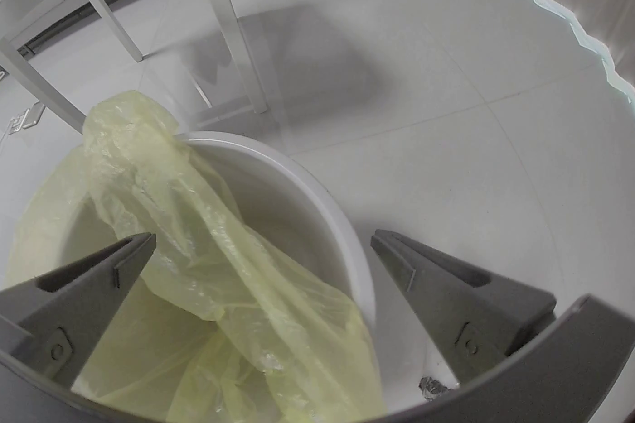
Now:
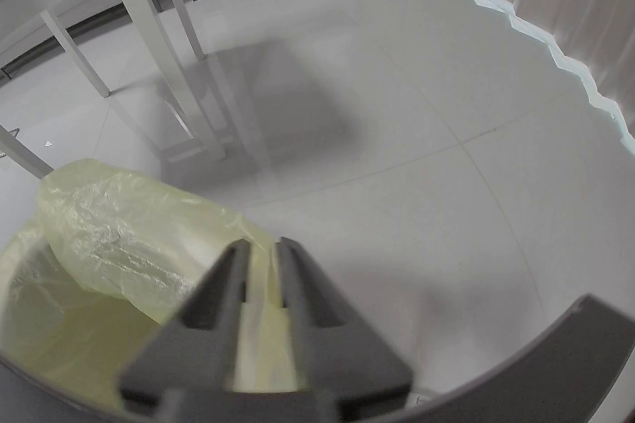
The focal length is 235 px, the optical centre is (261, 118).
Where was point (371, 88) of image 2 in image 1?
[402, 49]
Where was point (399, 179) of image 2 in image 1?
[430, 131]
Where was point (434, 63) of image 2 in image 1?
[461, 29]
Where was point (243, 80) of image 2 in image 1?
[278, 41]
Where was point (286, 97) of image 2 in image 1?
[321, 56]
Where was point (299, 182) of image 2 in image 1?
[338, 132]
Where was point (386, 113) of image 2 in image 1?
[416, 72]
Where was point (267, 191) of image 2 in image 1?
[308, 140]
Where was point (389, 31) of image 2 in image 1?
out of view
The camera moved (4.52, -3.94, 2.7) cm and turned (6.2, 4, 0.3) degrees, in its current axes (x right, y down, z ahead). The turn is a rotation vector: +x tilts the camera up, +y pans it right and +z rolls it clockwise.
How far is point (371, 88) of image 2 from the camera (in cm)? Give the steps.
Match in image 1: (402, 49)
Lens distortion: too large to triangulate
Estimated depth ≈ 49.1 cm
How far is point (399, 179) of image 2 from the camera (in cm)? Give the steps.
Match in image 1: (430, 131)
Lens distortion: too large to triangulate
Estimated depth ≈ 35.0 cm
